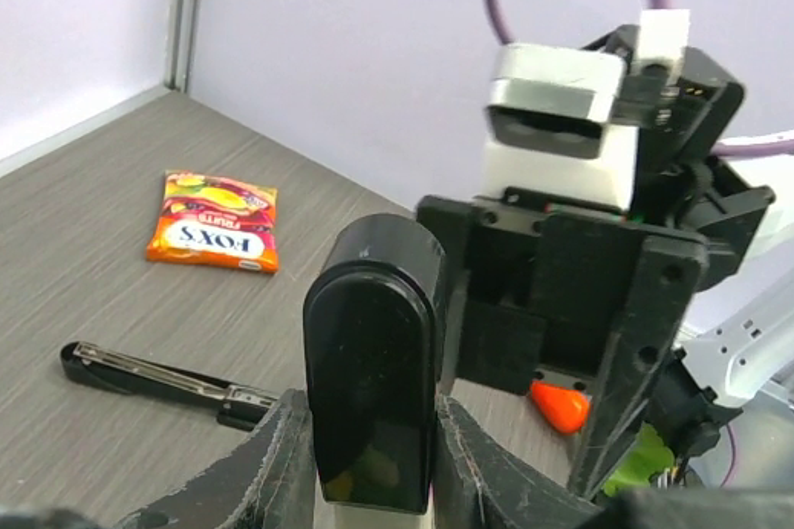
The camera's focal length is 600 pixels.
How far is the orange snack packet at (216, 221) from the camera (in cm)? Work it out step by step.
True size ≈ 12.3 cm
Edge pixels: (160, 215), (272, 227)
Size in the image = sqrt((272 - 160)^2 + (227 - 215)^2) = 113 px
Depth = focal length * true size / size in the image = 600 * 12.3 / 113 = 65.3 cm
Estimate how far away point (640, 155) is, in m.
0.28
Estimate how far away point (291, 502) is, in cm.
9.3
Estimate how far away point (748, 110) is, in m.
0.68
